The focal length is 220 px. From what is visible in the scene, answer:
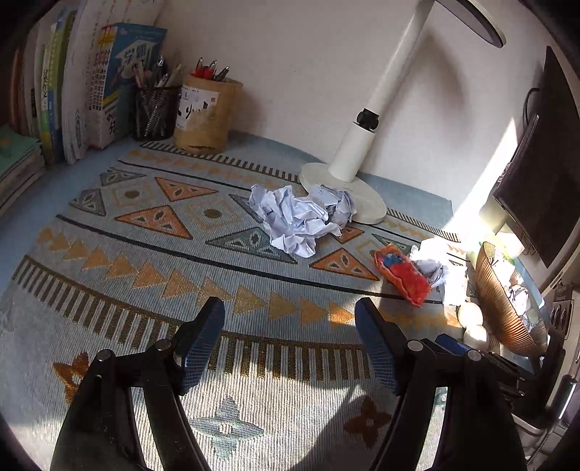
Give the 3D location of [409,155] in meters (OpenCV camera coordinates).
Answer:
(0.261, -0.185, 0.402)

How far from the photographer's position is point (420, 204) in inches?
17.49

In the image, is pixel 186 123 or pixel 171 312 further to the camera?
pixel 186 123

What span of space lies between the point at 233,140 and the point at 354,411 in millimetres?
421

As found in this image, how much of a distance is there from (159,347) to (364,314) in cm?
9.2

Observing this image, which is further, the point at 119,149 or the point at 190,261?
the point at 119,149

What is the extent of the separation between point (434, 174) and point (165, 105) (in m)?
0.570

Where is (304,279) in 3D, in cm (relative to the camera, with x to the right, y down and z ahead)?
(1.5, 3.4, 19.9)

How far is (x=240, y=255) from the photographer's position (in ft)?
0.638

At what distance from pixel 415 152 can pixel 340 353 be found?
17.20 inches

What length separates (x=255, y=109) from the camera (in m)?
0.353

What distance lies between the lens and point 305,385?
128 mm

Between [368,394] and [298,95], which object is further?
[298,95]

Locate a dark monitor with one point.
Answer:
[544,174]

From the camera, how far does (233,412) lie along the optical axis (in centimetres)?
10.0

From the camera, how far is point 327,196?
0.251 meters

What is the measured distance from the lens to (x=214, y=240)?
19.6cm

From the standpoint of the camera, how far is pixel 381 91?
265 millimetres
